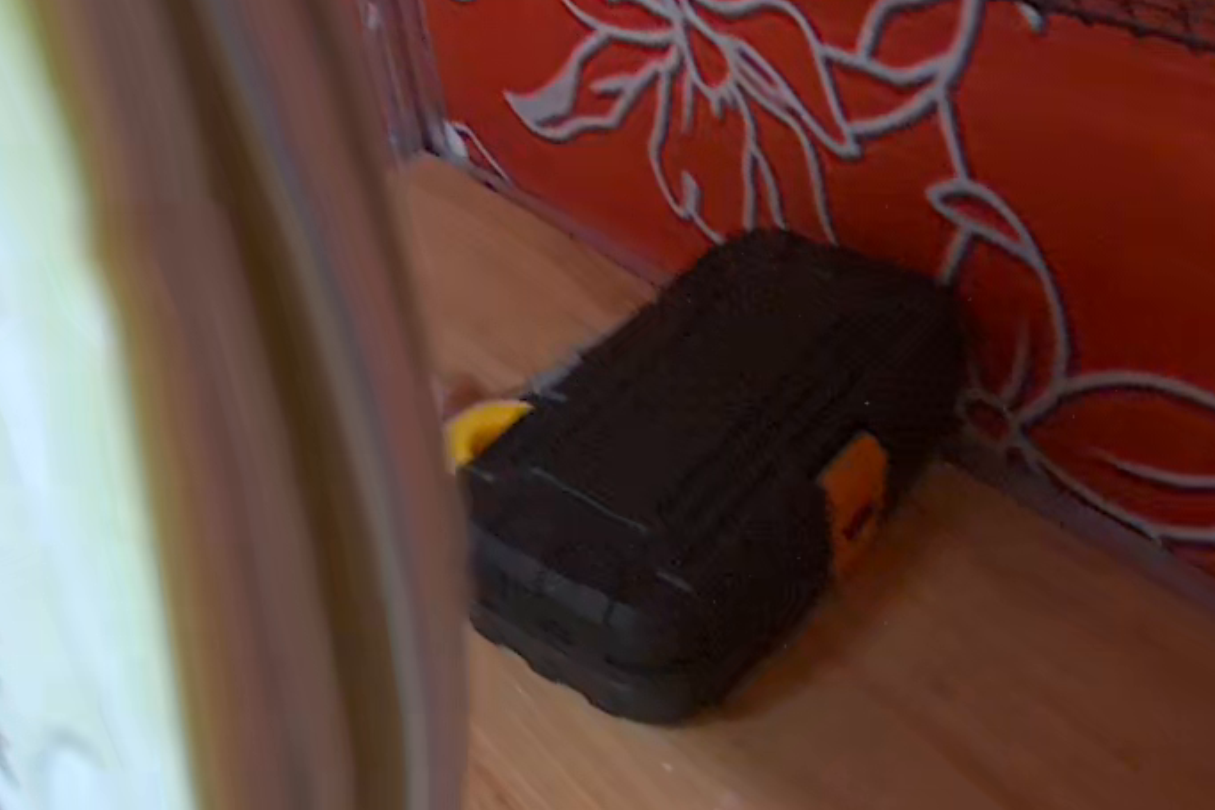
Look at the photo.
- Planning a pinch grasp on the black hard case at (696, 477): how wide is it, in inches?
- My estimate is 5.8 inches.
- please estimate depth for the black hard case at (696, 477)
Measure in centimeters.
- Maybe 49.4 centimeters.
